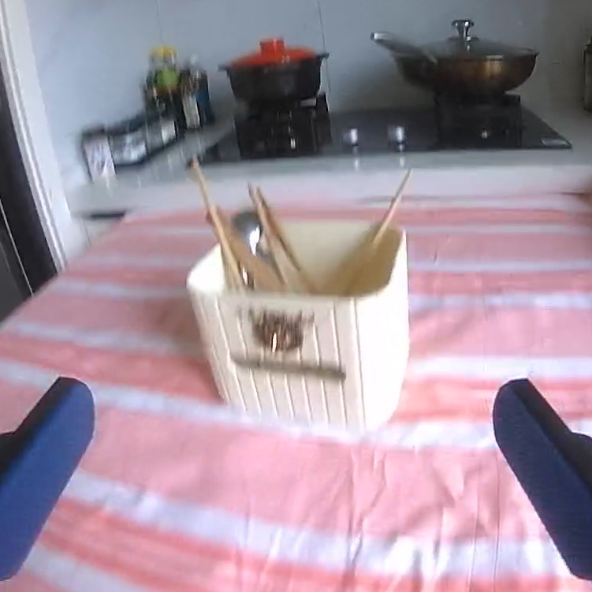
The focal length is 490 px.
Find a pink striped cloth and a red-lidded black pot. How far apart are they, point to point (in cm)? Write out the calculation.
Pink striped cloth: pixel (219, 561), depth ~ 26.7 cm
Red-lidded black pot: pixel (281, 74), depth ~ 98.5 cm
Gap across the image ~ 55.9 cm
Depth gap = 98.5 - 26.7 = 71.8 cm
Distance = sqrt(gap across the image**2 + depth gap**2) = sqrt(55.9**2 + 71.8**2) = 91.0 cm
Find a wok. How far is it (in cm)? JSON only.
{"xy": [464, 67], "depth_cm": 83.5}
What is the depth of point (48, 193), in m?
0.888
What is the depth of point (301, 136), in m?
1.024
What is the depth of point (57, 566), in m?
0.259
